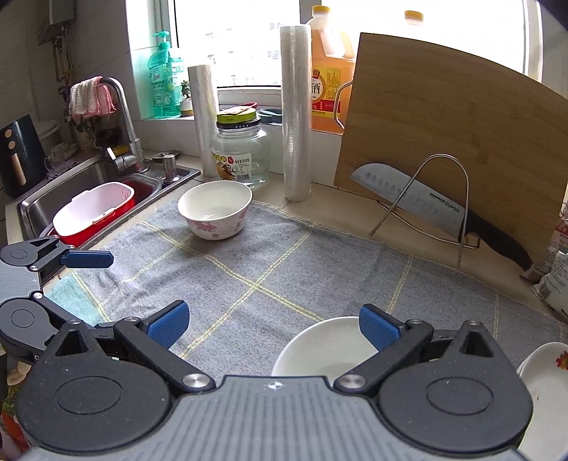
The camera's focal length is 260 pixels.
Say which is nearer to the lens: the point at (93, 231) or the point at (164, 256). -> the point at (164, 256)
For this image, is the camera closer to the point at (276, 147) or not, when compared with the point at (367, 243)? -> nope
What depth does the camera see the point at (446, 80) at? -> approximately 24.5 cm
